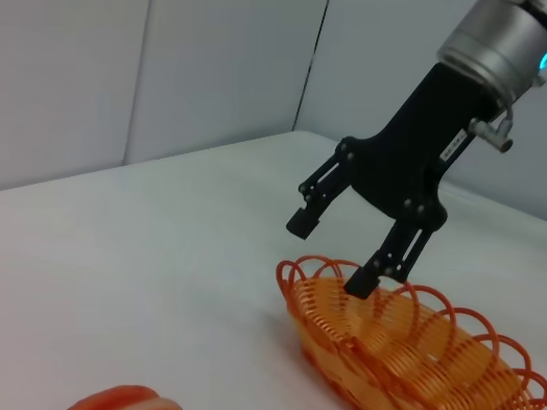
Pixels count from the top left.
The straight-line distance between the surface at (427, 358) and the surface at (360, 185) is 127mm.
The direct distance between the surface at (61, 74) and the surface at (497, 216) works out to 535mm.
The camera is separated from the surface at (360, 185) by 367mm.
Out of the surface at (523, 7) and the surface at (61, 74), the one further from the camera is the surface at (61, 74).
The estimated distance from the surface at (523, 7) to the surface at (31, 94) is 353mm.
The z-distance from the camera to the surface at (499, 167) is 839mm.
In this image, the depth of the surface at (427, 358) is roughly 408mm.
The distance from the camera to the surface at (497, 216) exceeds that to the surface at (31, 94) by 293mm.
